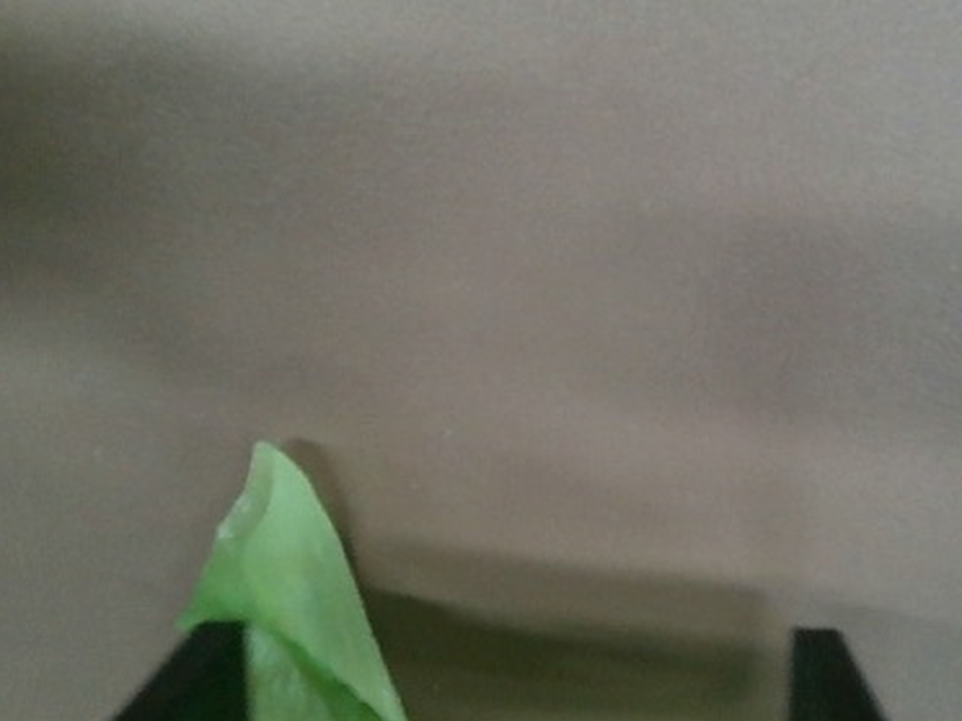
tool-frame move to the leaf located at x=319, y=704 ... 3.2 cm to the left, 0.3 cm down, 0.9 cm back
